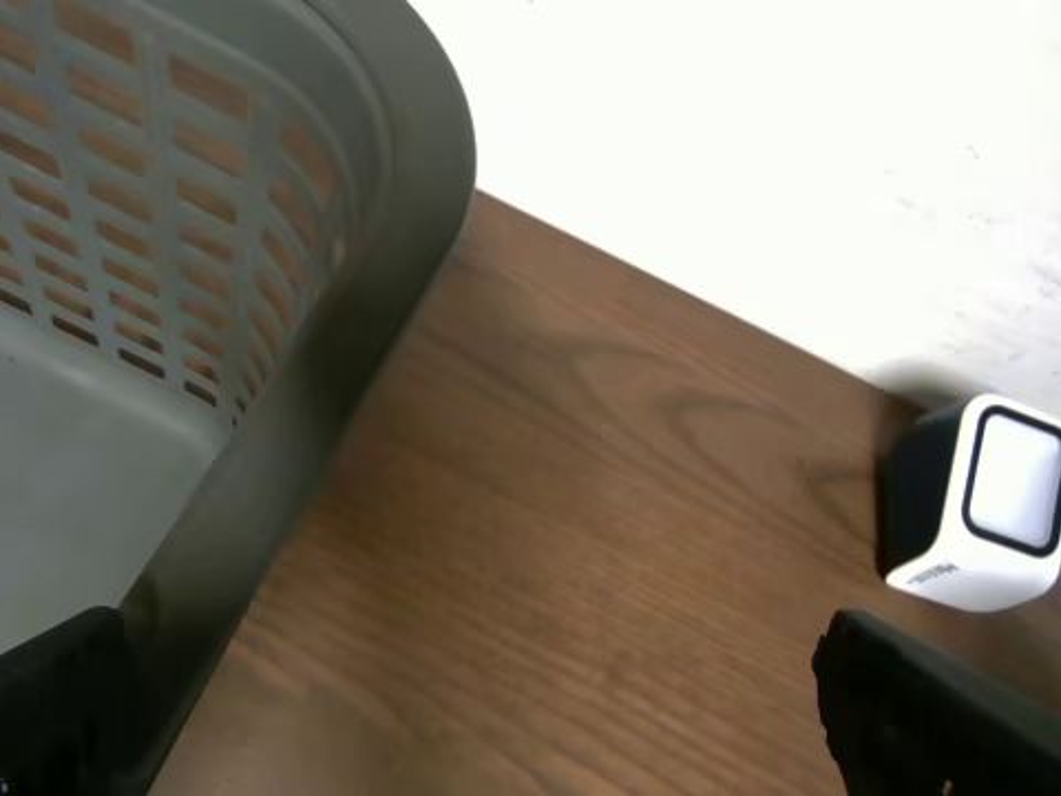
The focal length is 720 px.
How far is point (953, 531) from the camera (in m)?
0.430
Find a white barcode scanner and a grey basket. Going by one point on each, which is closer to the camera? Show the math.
White barcode scanner: at (978, 472), depth ≈ 43.8 cm
Grey basket: at (93, 191), depth ≈ 25.4 cm
Comparison: 25.4 < 43.8
Closer to the camera: grey basket
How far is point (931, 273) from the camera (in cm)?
45.3
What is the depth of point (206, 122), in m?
0.202
